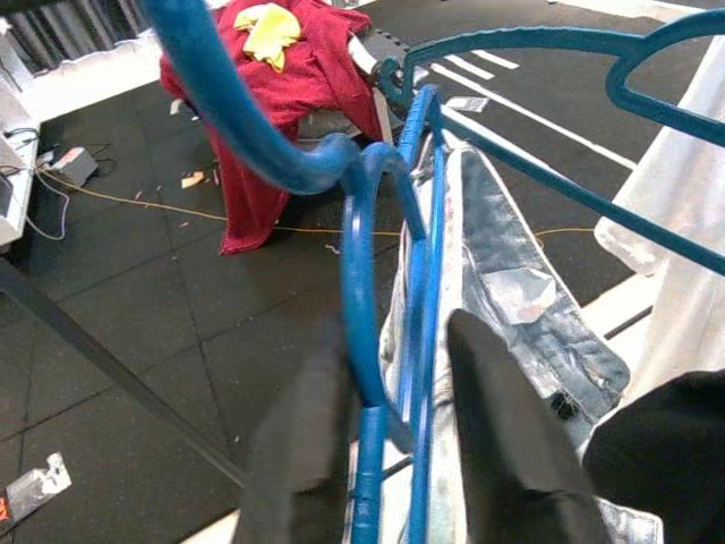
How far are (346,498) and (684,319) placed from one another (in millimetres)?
641

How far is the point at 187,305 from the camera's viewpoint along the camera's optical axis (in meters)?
1.260

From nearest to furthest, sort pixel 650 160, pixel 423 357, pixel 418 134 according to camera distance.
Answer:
pixel 423 357 → pixel 418 134 → pixel 650 160

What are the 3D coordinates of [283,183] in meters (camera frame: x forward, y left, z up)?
(0.076, 0.013, 0.014)

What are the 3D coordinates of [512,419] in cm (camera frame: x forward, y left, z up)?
(7.3, -2.3, -2.4)

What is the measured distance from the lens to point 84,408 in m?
1.094

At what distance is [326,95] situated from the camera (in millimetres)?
1100

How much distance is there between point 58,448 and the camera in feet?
3.400

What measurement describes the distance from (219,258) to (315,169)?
4.450ft

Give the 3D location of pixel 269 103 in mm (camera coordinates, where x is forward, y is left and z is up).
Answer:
(1082, 226, 393)

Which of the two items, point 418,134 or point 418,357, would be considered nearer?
point 418,357

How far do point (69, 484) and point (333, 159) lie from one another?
46.94 inches

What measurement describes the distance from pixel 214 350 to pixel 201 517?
14.97 inches

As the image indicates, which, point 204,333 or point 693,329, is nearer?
point 693,329

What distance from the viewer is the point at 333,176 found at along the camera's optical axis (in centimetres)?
7.7

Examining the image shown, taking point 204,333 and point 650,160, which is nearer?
point 650,160

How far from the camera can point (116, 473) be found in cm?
97.7

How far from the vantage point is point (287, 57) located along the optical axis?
1.137 meters

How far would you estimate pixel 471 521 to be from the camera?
8.0 centimetres

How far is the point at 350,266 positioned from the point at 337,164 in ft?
0.069

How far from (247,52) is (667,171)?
100.7cm

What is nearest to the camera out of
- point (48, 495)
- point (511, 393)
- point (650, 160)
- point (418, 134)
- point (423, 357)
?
point (511, 393)

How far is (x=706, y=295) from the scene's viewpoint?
544 mm
